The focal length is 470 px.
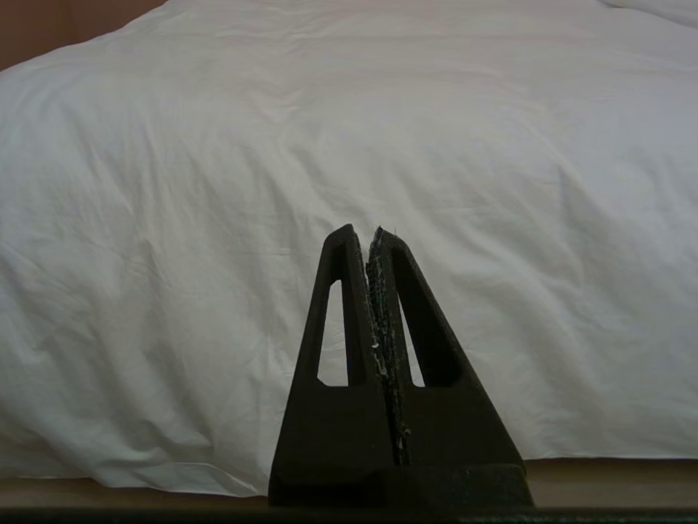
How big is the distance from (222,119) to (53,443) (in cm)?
42.6

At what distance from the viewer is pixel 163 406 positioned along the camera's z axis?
0.526m

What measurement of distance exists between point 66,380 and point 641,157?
0.683m

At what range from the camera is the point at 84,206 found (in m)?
0.478

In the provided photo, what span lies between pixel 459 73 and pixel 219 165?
37.3 cm

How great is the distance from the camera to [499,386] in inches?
21.63

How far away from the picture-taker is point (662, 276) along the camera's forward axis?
0.510 meters

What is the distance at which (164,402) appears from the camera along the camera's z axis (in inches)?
20.63

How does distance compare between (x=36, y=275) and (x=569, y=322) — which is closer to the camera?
(x=36, y=275)

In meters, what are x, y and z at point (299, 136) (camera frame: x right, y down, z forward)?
(-0.054, -0.133, 0.501)

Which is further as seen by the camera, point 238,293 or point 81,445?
point 81,445

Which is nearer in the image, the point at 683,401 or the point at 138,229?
the point at 138,229

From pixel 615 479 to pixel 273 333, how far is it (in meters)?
0.689

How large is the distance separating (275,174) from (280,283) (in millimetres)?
111

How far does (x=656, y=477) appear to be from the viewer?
32.20 inches

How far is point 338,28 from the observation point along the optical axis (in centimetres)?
90.6

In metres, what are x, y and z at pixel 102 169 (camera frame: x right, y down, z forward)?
(-0.260, -0.096, 0.484)

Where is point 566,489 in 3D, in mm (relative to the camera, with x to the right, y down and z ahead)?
(363, 382, 798)

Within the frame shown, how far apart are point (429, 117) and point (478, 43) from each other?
38.7 cm

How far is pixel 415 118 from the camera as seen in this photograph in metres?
0.517

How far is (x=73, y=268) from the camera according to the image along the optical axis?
476 mm
